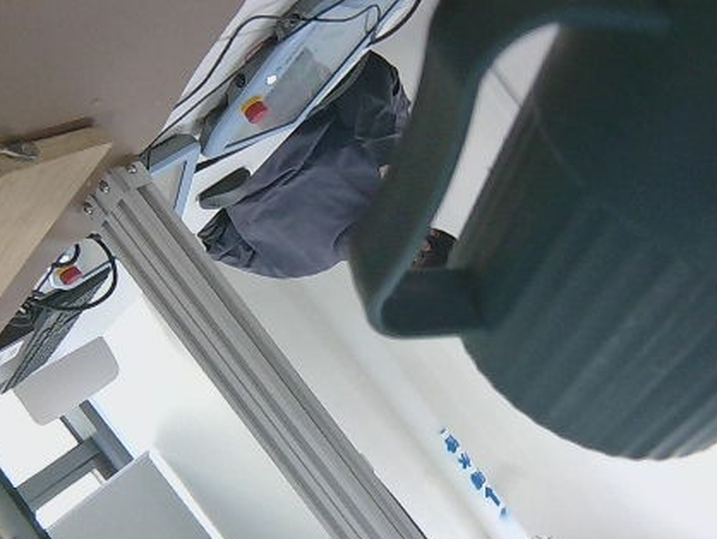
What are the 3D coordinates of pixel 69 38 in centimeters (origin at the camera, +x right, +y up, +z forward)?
(-15.3, 12.2, 42.8)

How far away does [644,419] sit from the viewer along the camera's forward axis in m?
0.151

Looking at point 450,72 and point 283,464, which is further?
point 283,464

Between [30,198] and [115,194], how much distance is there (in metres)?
0.100

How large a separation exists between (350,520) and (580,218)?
1.760 ft

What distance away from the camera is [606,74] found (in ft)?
0.402

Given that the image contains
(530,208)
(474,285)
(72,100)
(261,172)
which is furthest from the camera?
(261,172)

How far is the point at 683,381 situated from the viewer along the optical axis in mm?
142

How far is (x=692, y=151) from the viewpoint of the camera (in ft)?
0.382

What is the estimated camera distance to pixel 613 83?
0.122m

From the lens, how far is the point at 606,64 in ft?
0.401

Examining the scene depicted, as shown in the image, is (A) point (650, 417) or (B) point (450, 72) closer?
(B) point (450, 72)

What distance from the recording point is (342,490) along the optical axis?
61.8cm

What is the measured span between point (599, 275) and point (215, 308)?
0.511 meters

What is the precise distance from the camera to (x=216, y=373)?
63.4 cm

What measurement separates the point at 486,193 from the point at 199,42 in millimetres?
424

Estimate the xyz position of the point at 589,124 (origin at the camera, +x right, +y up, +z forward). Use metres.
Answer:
(0.036, 0.023, 0.127)

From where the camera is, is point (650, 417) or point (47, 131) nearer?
point (650, 417)

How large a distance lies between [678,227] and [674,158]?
0.011 metres

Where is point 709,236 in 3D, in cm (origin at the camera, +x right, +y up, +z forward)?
(5.3, 0.5, 12.1)

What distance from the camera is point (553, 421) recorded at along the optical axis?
16.0 centimetres

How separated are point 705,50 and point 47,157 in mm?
464

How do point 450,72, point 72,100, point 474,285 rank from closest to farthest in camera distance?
point 450,72, point 474,285, point 72,100
